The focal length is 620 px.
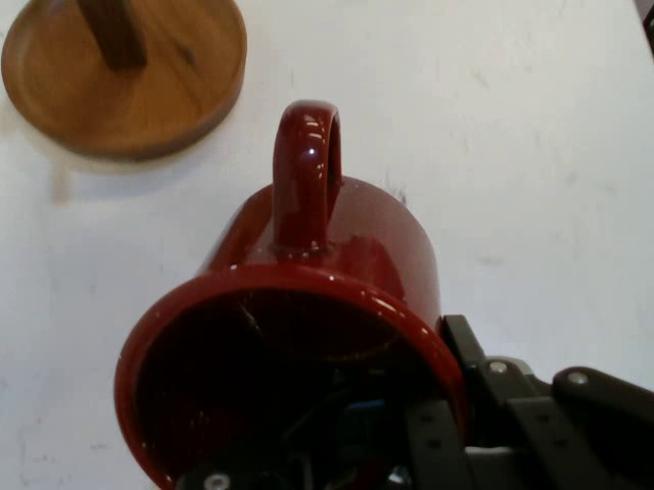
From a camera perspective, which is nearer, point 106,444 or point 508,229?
point 106,444

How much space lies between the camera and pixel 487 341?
0.316 meters

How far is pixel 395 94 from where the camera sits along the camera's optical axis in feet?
1.251

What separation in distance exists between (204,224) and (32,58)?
144mm

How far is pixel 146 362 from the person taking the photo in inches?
5.88

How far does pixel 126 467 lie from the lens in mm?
299

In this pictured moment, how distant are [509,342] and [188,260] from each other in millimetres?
175

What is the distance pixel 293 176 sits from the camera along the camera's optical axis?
0.134m

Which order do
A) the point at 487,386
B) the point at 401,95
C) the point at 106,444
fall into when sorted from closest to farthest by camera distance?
the point at 487,386, the point at 106,444, the point at 401,95

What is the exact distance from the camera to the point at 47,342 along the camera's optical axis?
0.323 meters

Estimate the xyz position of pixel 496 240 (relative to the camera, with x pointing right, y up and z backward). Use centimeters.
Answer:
(9.2, 0.2, -33.9)

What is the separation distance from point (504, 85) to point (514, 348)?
166mm

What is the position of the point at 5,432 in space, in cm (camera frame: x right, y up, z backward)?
(-15.8, -9.3, -30.6)

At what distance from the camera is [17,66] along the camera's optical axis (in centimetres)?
36.2

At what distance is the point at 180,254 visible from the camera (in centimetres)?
34.1

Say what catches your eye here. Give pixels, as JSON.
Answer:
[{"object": "mug", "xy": [308, 338]}]

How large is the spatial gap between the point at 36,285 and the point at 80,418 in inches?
3.07

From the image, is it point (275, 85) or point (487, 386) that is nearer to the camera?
point (487, 386)
